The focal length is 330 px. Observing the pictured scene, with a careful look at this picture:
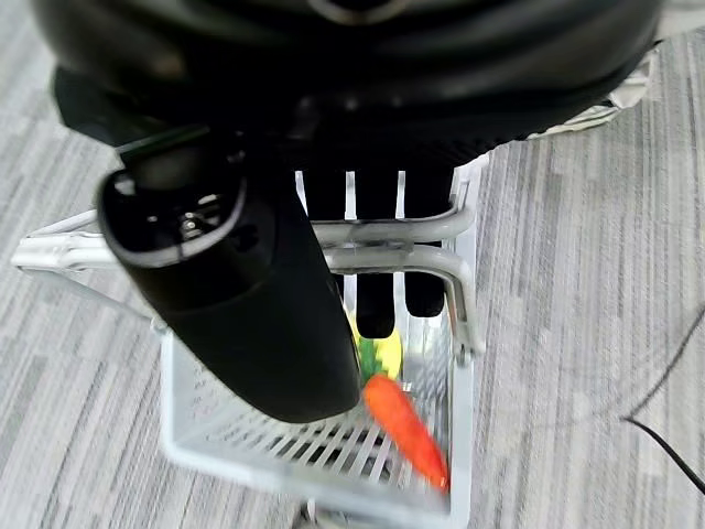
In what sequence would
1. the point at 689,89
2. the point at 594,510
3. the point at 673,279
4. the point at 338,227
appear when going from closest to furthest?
the point at 338,227 → the point at 594,510 → the point at 673,279 → the point at 689,89

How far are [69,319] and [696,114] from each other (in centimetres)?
147.2

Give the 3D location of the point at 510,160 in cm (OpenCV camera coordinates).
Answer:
(35.4, -25.6, 74.3)

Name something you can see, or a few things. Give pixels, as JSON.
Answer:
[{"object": "basket", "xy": [321, 442]}]

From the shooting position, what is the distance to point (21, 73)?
2.999 feet

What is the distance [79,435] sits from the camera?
0.647m

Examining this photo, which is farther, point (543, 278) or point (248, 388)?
point (543, 278)

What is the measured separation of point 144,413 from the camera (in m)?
0.652

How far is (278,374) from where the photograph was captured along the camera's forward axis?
0.236ft

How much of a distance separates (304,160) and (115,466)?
81.1 cm

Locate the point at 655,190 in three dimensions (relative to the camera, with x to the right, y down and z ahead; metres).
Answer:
(0.646, -0.181, 0.704)

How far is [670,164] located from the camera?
2.357 feet

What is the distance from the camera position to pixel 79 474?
627 millimetres

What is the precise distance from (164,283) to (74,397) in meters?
0.848

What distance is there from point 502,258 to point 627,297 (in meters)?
0.242

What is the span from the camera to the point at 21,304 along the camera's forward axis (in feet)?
2.396

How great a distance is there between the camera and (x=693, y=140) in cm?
73.1
